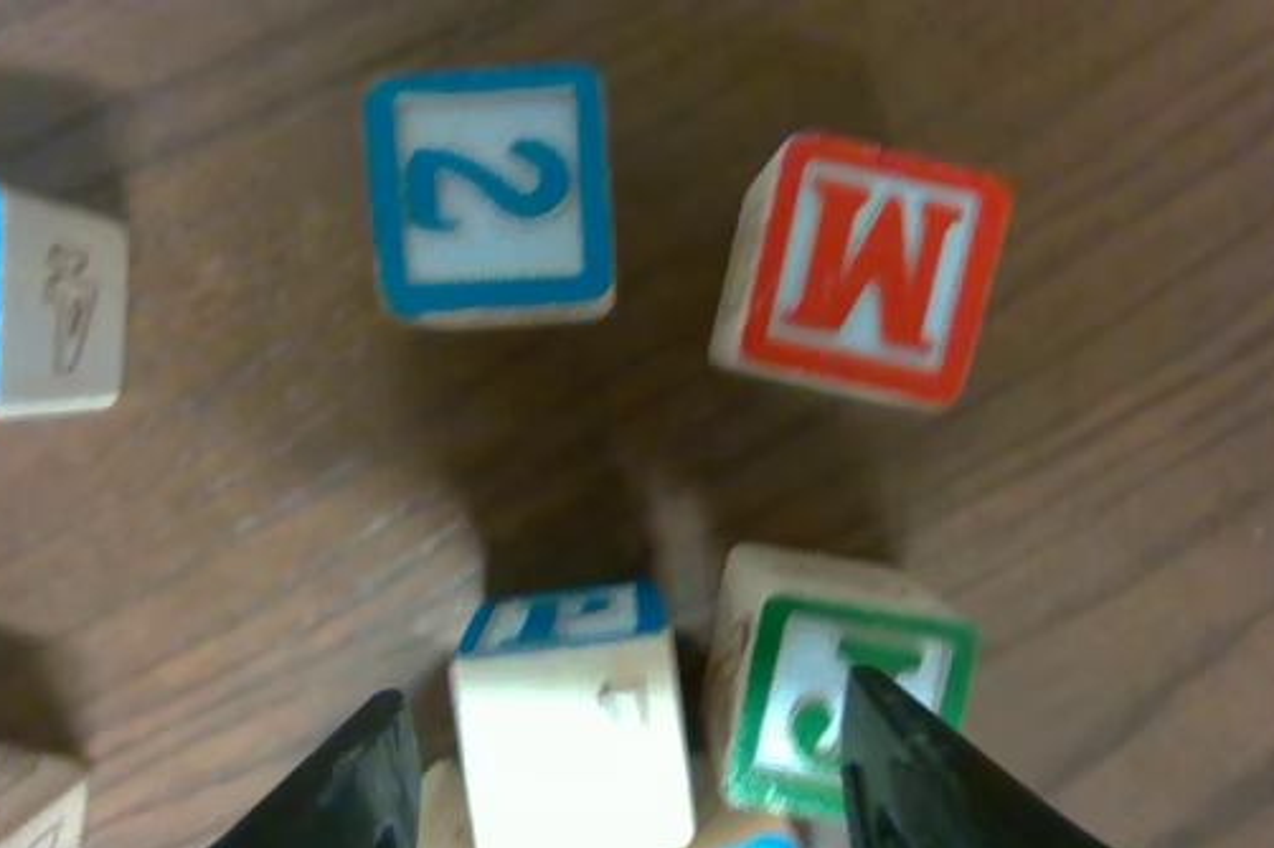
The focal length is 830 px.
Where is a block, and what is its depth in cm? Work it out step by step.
Position in the image: (491, 173)
Edges: (482, 69), (497, 323)
Apparent span = sqrt((497 - 482)^2 + (323 - 69)^2) = 254 px
Actual span ≈ 3.2 cm
Distance from the camera = focal length * actual span / apparent span = 830 * 3.2 / 254 = 10.5 cm
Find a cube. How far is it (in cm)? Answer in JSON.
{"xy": [823, 613], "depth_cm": 10.9}
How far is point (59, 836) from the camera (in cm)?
13.7
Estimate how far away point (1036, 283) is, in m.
0.135
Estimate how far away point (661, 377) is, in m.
0.137
